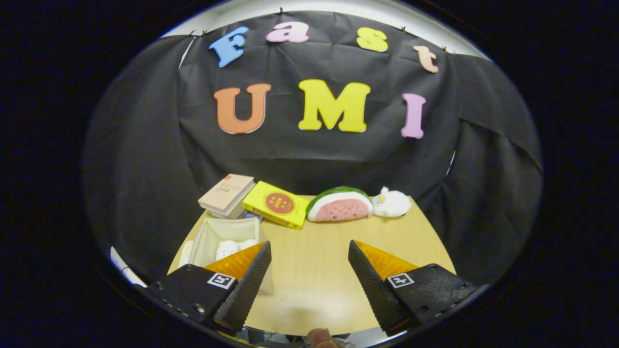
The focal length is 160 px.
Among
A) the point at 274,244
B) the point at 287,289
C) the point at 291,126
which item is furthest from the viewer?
the point at 291,126

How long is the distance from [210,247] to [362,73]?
1.11 metres

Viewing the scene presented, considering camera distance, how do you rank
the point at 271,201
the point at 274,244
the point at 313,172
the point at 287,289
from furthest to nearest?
the point at 313,172 → the point at 271,201 → the point at 274,244 → the point at 287,289

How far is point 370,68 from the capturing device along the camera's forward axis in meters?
0.59

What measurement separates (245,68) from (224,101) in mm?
244

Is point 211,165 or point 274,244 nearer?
point 274,244

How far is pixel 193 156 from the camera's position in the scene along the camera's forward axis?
0.76 m

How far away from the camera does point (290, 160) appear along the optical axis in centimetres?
81.2

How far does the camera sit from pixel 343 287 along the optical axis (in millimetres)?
345

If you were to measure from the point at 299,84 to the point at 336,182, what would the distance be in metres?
0.64

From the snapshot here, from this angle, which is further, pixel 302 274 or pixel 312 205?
pixel 312 205

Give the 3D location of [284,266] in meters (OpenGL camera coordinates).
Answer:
(-0.097, -0.329, -0.419)

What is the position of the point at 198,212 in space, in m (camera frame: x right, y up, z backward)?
(-0.806, -0.279, -0.832)

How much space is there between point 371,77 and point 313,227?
90.2cm

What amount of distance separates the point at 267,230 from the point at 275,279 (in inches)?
9.49

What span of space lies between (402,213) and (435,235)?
8.82 inches

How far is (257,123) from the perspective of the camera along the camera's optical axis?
0.72 m

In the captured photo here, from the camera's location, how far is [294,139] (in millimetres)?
769

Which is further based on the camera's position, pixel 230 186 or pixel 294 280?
pixel 230 186

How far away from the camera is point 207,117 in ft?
2.21

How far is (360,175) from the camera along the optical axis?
87.1cm

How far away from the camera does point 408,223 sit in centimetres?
60.1

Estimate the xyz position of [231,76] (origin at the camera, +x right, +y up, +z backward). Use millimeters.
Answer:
(-455, 641, -579)
